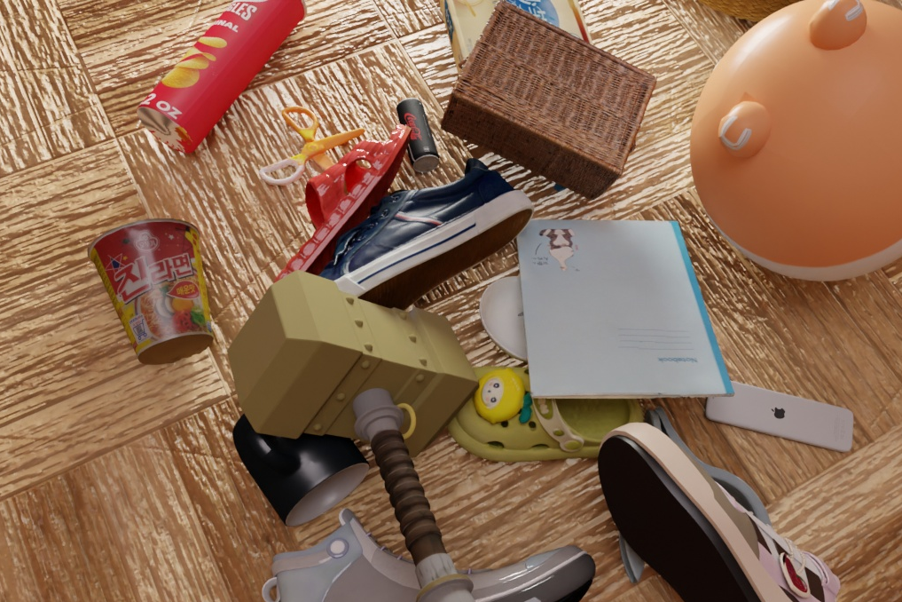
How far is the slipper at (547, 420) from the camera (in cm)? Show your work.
Edge pixels: (474, 370), (642, 419)
Real size across the line of sight: about 16.1 cm
Size in the image = sqrt((642 - 474)^2 + (419 - 370)^2) = 175 px
Focal length: about 810 px
Depth = focal length * real size / size in the image = 810 * 16.1 / 175 = 74.5 cm
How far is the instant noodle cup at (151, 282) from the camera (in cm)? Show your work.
Edge pixels: (136, 221), (186, 357)
Real size across the line of sight: about 13.5 cm
Size in the image = sqrt((186 - 136)^2 + (357 - 221)^2) = 145 px
Depth = focal length * real size / size in the image = 810 * 13.5 / 145 = 75.4 cm
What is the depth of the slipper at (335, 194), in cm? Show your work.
Edge pixels: (405, 125), (275, 280)
Real size across the line of sight: about 20.0 cm
Size in the image = sqrt((405 - 275)^2 + (280 - 125)^2) = 202 px
Depth = focal length * real size / size in the image = 810 * 20.0 / 202 = 80.2 cm
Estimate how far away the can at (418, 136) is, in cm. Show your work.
Edge pixels: (406, 98), (428, 172)
Real size across the line of sight: about 8.4 cm
Size in the image = sqrt((428 - 406)^2 + (172 - 98)^2) = 77 px
Depth = focal length * real size / size in the image = 810 * 8.4 / 77 = 88.4 cm
